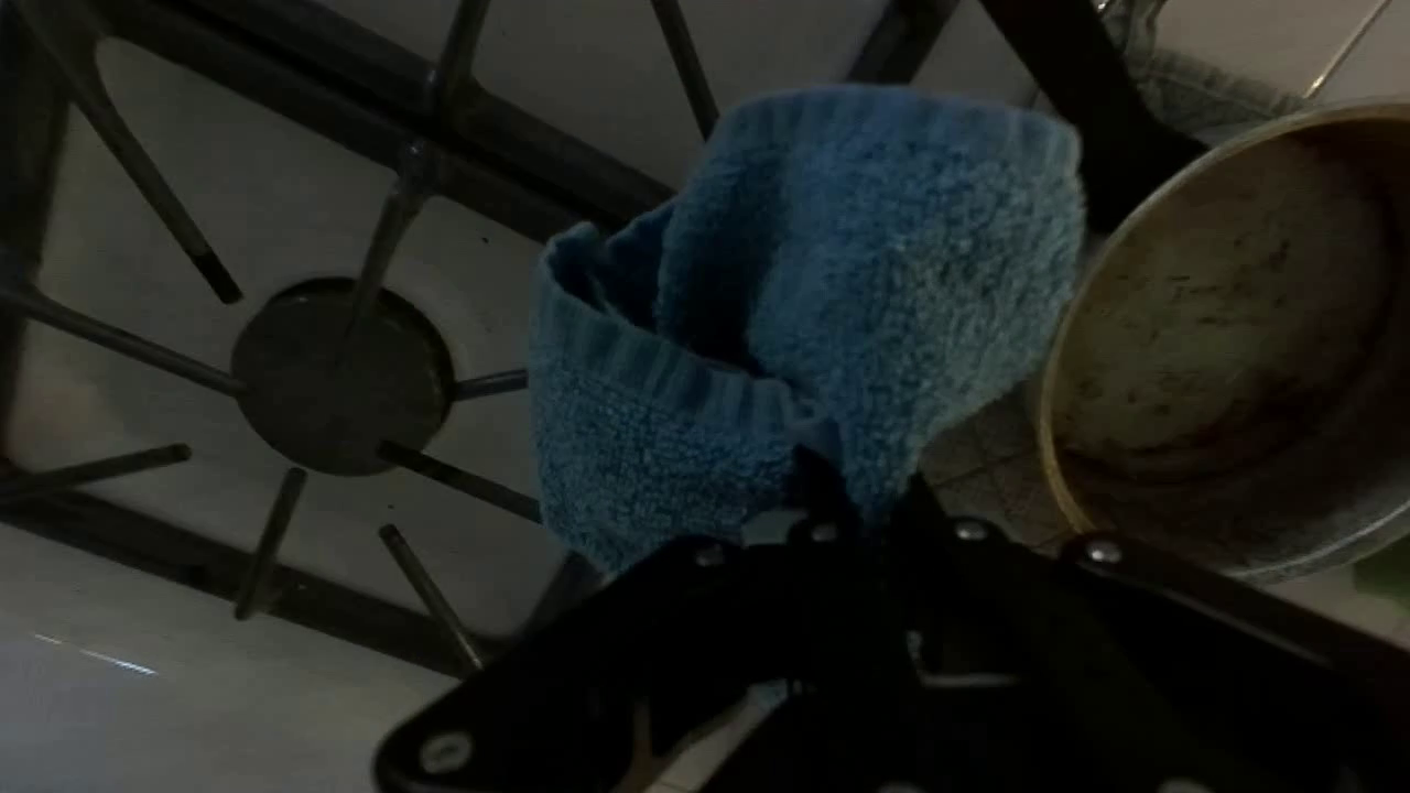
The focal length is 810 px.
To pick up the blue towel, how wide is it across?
about 64 mm
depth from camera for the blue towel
about 136 mm
